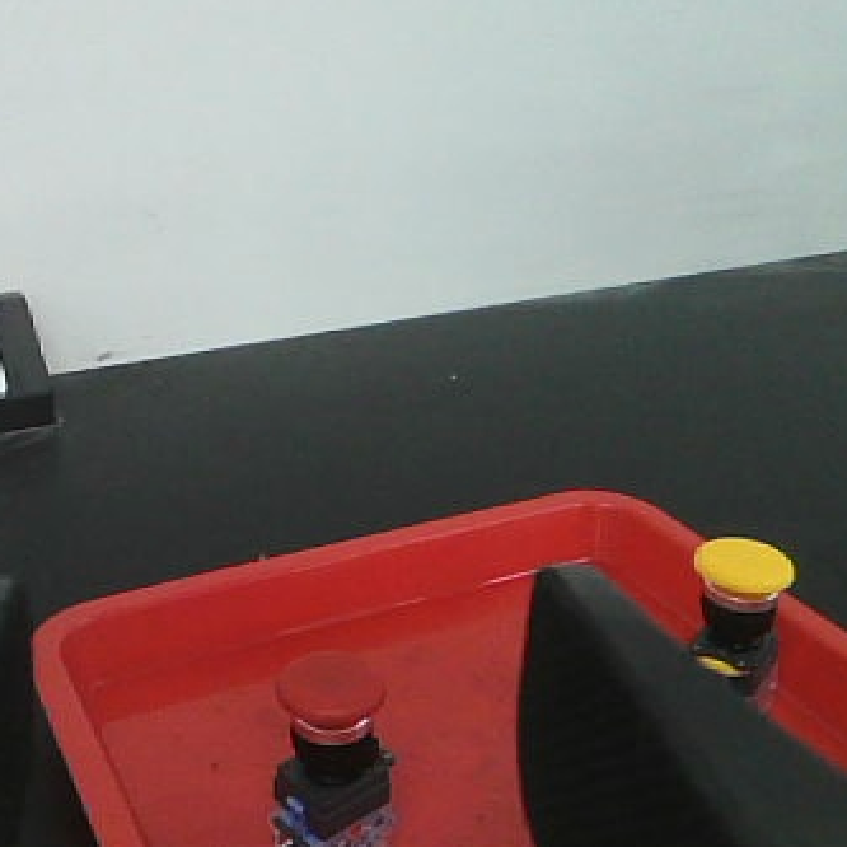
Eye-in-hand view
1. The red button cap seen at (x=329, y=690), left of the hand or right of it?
Right
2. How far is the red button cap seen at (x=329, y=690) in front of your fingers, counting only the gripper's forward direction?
~261 mm
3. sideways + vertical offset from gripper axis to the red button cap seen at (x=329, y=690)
20 mm to the right and 204 mm down
